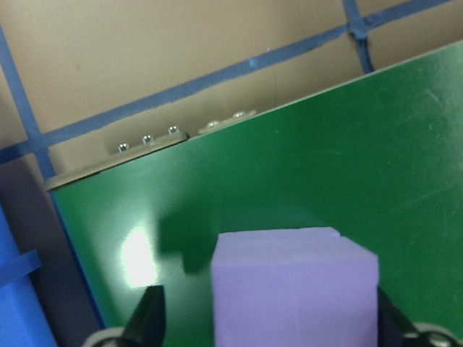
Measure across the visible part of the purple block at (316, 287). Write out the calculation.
Actual size ≈ 6.1 cm
Edge pixels: (212, 287), (377, 287)
Apparent size = 377 - 212 = 165 px
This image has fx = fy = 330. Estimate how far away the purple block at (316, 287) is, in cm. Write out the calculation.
Depth = focal length · actual size / apparent size = 330 · 6.1 / 165 = 12.2 cm
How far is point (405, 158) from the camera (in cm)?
17.0
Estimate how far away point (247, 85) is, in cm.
23.7
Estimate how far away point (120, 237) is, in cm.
17.3
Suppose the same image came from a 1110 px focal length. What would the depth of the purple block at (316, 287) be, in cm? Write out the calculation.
Depth = focal length · actual size / apparent size = 1110 · 6.1 / 165 = 41.0 cm
